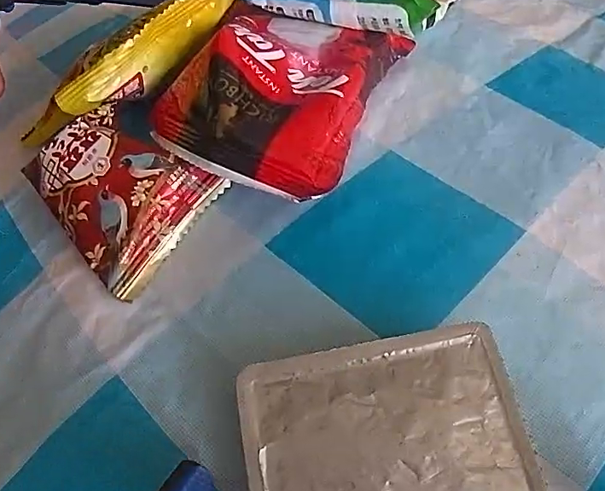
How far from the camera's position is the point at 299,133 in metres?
0.153

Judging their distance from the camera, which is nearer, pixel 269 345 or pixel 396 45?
pixel 269 345

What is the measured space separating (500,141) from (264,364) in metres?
0.115

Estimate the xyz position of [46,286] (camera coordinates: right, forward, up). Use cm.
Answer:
(-8.6, 16.1, -1.1)

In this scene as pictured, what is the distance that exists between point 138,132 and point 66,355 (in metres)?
0.083

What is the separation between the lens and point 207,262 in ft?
0.513

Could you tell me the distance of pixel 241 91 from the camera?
157 millimetres

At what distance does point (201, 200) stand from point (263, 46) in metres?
0.055

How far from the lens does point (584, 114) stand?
0.601 feet

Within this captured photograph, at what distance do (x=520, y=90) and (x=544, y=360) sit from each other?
0.398 ft

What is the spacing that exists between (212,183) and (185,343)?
0.054 m

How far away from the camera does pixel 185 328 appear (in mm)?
143

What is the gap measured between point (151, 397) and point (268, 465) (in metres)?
0.042

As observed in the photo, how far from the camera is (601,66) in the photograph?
0.206 metres

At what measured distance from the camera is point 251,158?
15.0 cm

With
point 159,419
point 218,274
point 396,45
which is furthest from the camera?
point 396,45

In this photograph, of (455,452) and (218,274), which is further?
(218,274)

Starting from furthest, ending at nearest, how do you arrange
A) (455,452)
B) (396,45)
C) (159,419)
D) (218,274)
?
(396,45) > (218,274) > (159,419) > (455,452)

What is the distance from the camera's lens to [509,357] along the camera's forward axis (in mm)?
124

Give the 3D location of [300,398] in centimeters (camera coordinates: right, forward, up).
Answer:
(-0.1, 11.5, -3.4)

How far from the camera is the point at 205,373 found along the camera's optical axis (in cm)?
13.4

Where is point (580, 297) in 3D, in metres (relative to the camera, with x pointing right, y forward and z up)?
(0.077, 0.132, -0.013)

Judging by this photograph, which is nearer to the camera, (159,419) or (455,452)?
(455,452)
